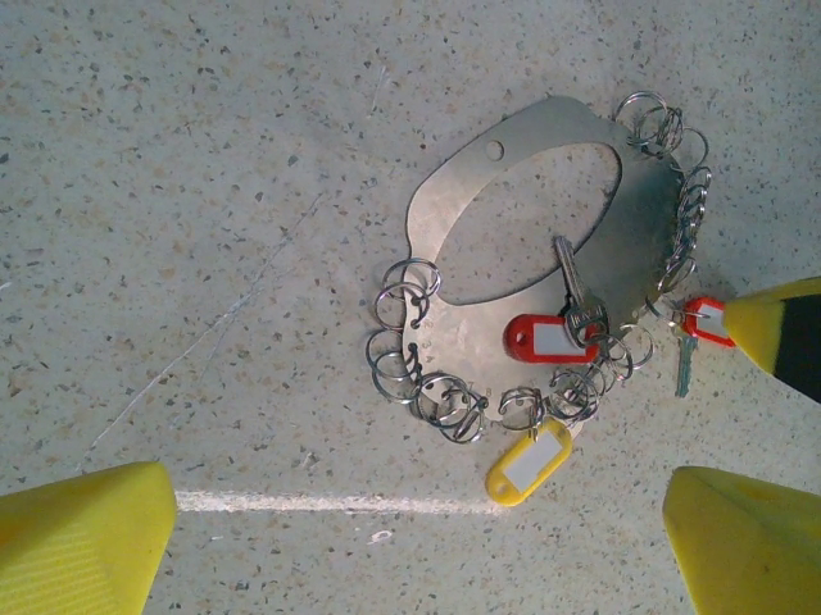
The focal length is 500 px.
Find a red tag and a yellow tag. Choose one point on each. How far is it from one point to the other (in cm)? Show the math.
Red tag: at (534, 338), depth ~ 22.8 cm
Yellow tag: at (526, 467), depth ~ 23.8 cm
Difference across the image ~ 6.2 cm
Depth difference = 23.8 - 22.8 = 1.0 cm
Total distance = sqrt(difference across the image**2 + depth difference**2) = sqrt(6.2**2 + 1.0**2) = 6.3 cm
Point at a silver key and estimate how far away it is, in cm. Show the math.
Location: (585, 313)
Opposite edges: (566, 239), (588, 326)
Span in the image = sqrt((588 - 566)**2 + (326 - 239)**2) = 90 px
Physical span ~ 4.4 cm
Depth = focal length * physical span / span in the image = 500 * 4.4 / 90 = 24.4 cm
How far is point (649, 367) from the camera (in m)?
0.261
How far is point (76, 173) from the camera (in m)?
0.165
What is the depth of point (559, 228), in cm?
23.4
